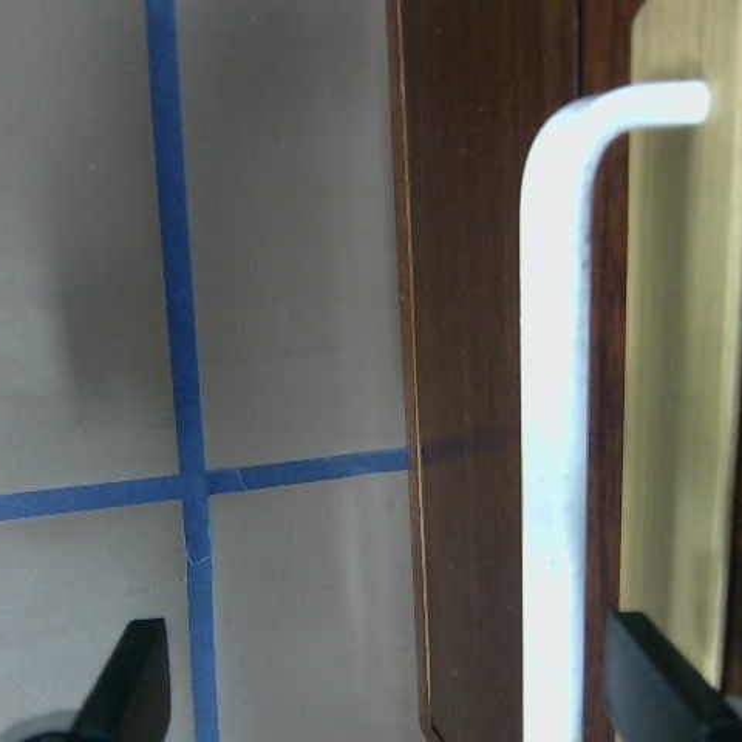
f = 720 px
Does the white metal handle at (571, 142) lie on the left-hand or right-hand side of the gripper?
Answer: Right.
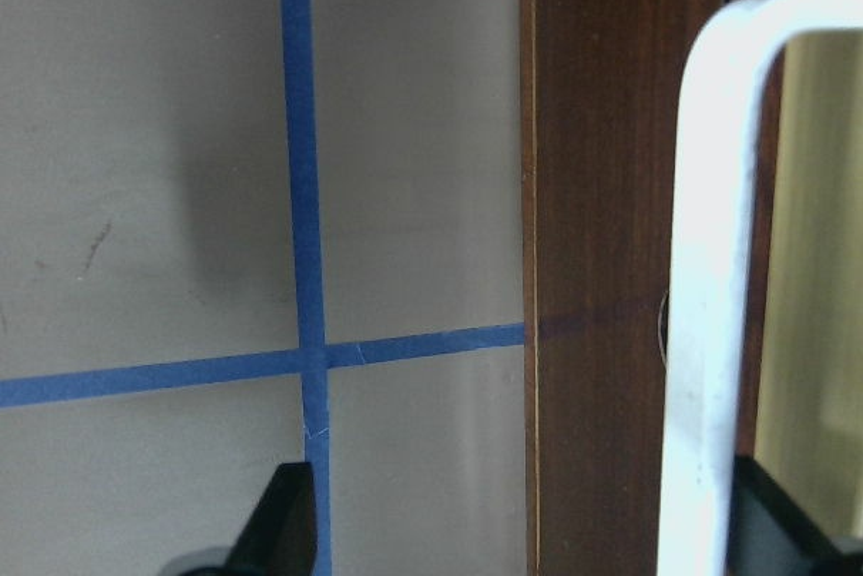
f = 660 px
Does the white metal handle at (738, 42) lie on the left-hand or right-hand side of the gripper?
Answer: Right.
